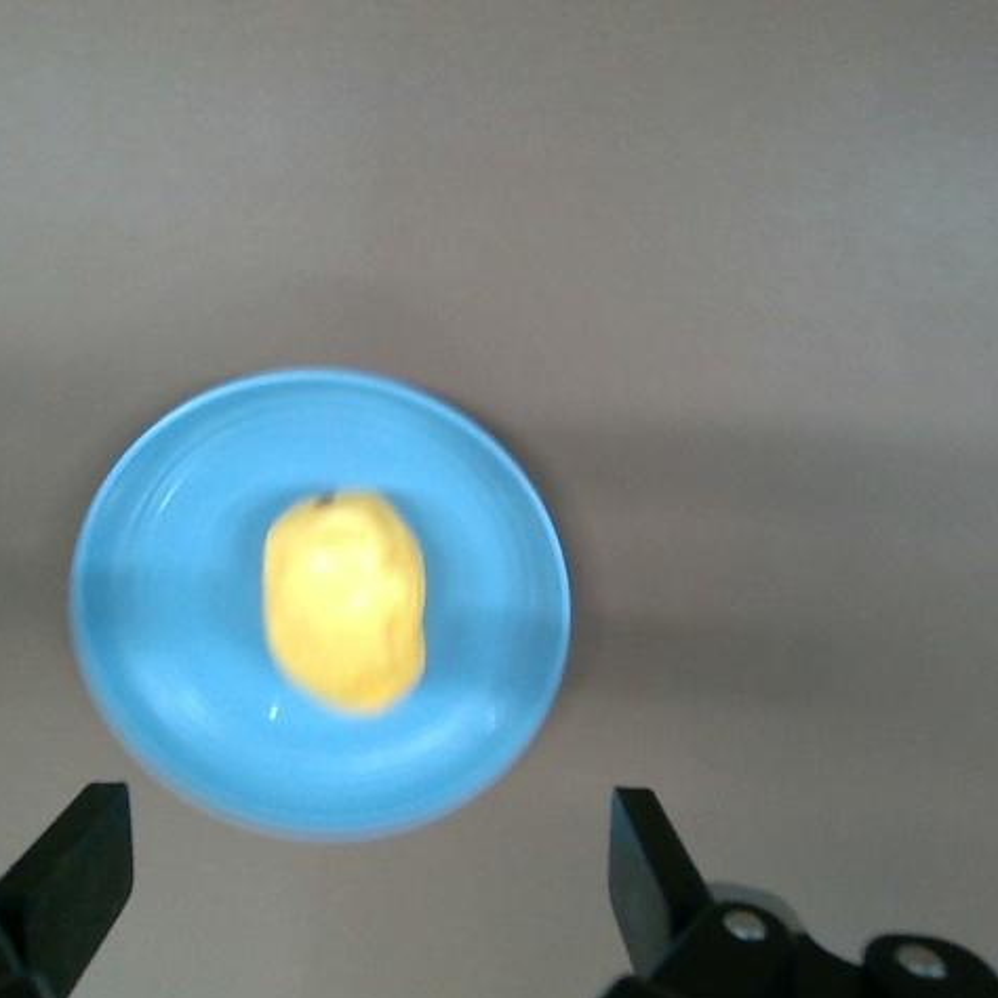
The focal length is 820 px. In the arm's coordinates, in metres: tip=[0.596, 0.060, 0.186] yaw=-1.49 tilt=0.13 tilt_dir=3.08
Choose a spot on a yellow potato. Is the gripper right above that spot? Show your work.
Yellow potato: pixel (344, 601)
Spot straight below the gripper: (405, 581)
Gap right in the picture ≈ -0.021 m
Gap up in the picture ≈ -0.004 m
Picture right, in the arm's axes = (cos(yaw), sin(yaw)) = (cos(-1.49), sin(-1.49)) = (0.081, -0.997)
Picture up, in the arm's axes = (-sin(yaw), cos(yaw)) = (0.997, 0.081)
Move = gap right · picture right + gap up · picture up = -0.021 · (0.081, -0.997) + (-0.004) · (0.997, 0.081) = (-0.006, 0.021) m
Target = tip + move = (0.596, 0.060) + (-0.006, 0.021) = (0.590, 0.081) m
Distance to move = √((-0.006)² + 0.021²) = 0.022 m
Lined up (within 0.02 m)? 0.022 ≥ 0.02, so no
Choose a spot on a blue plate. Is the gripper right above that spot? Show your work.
Blue plate: pixel (154, 674)
Spot straight below the gripper: (405, 581)
Gap right in the picture ≈ -0.109 m
Gap up in the picture ≈ -0.053 m
Picture right, in the arm's axes = (cos(yaw), sin(yaw)) = (cos(-1.49), sin(-1.49)) = (0.081, -0.997)
Picture up, in the arm's axes = (-sin(yaw), cos(yaw)) = (0.997, 0.081)
Move = gap right · picture right + gap up · picture up = -0.109 · (0.081, -0.997) + (-0.053) · (0.997, 0.081) = (-0.062, 0.104) m
Target = tip + move = (0.596, 0.060) + (-0.062, 0.104) = (0.534, 0.164) m
Distance to move = √((-0.062)² + 0.104²) = 0.121 m
Lined up (within 0.02 m)? 0.121 ≥ 0.02, so no
